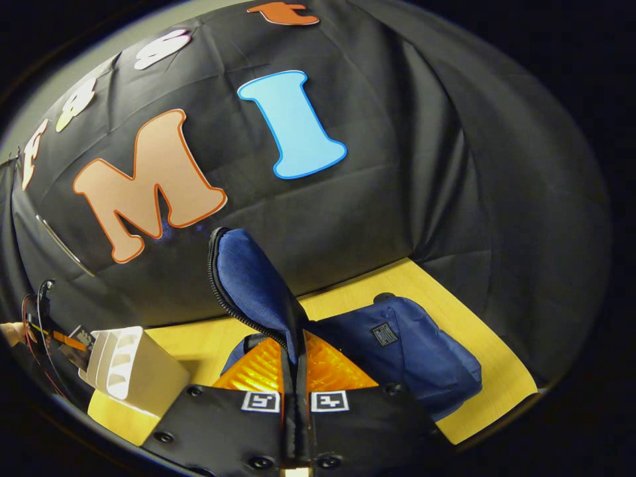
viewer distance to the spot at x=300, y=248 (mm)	492
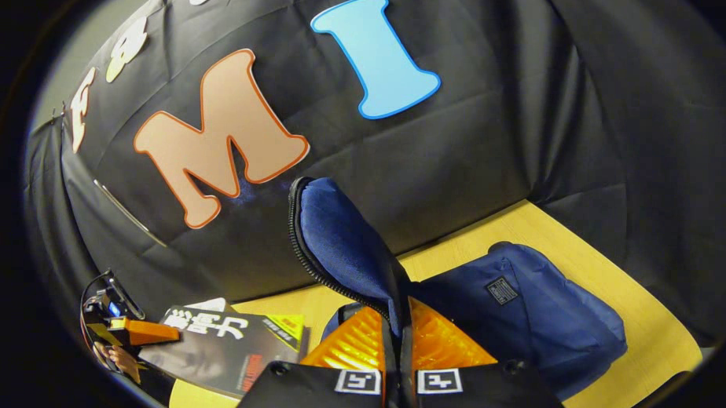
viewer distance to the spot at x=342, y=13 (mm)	338
